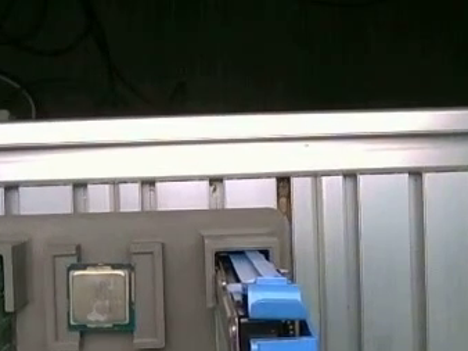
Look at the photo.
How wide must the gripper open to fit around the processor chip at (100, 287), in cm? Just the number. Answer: 3.4
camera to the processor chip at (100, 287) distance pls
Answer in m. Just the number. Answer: 0.300
